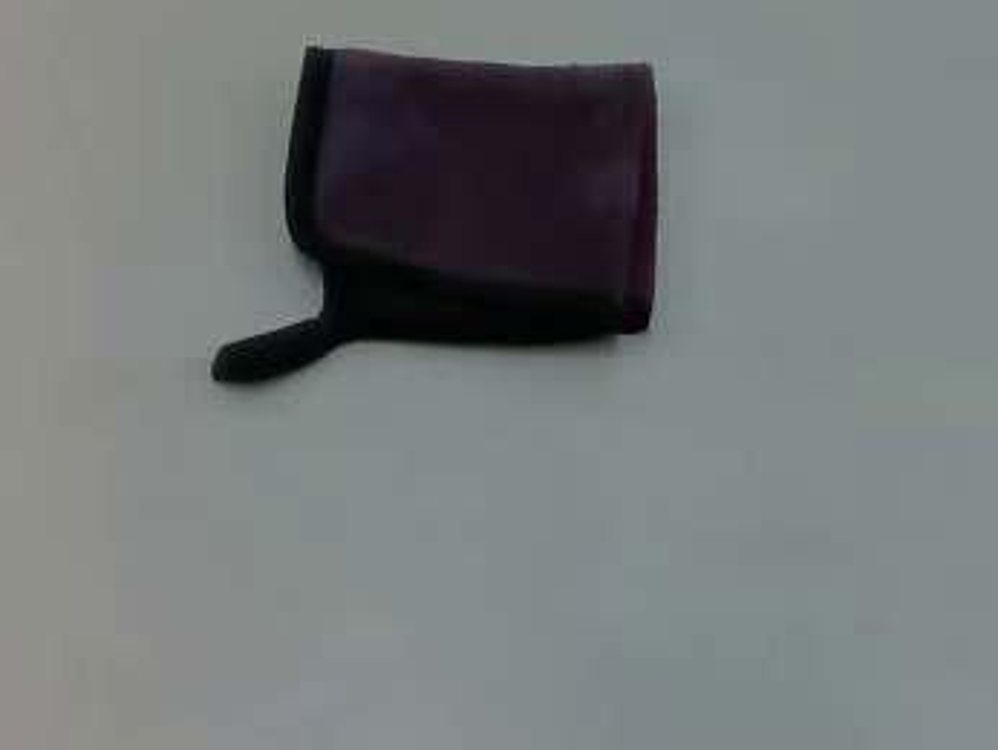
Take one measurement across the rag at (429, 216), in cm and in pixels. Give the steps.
Actual span: about 11.9 cm
Edge pixels: (286, 216), (656, 216)
Apparent span = 656 - 286 = 370 px
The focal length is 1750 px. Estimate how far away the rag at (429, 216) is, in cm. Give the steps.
Depth = focal length * actual span / apparent span = 1750 * 11.9 / 370 = 56.3 cm
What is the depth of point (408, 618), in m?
0.509
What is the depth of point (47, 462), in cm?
52.8
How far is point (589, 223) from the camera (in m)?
0.569
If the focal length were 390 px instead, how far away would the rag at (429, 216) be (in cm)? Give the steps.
Depth = focal length * actual span / apparent span = 390 * 11.9 / 370 = 12.5 cm
